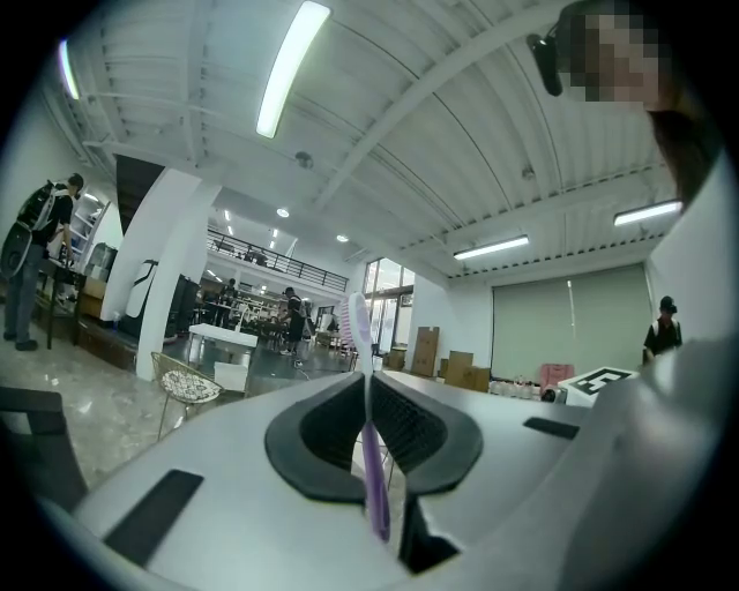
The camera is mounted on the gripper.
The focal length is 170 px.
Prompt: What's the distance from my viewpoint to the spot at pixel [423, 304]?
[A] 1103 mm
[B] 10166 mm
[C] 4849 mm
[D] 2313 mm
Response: C

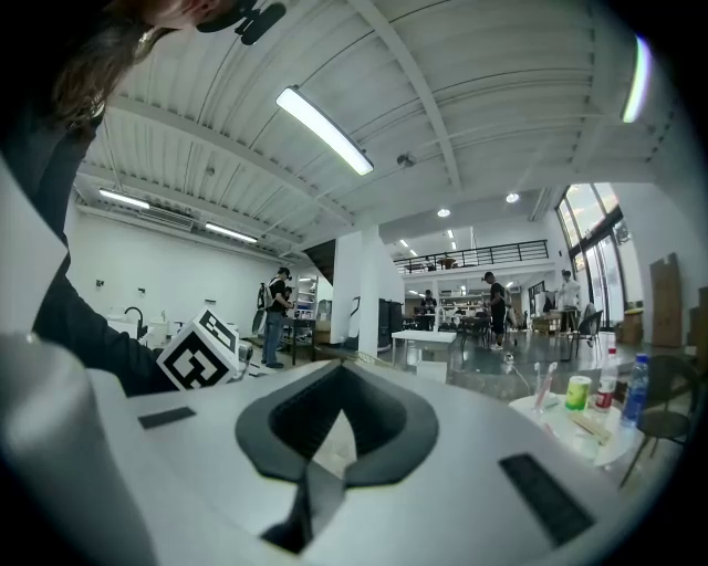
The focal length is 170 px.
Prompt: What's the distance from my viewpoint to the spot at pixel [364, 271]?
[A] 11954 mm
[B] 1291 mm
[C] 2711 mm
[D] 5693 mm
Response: C

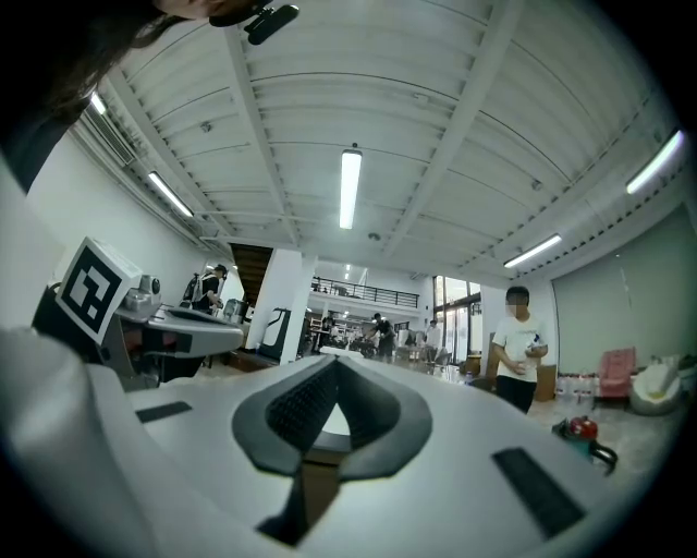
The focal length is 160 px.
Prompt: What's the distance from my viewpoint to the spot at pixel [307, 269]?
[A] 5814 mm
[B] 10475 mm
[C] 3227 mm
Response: C

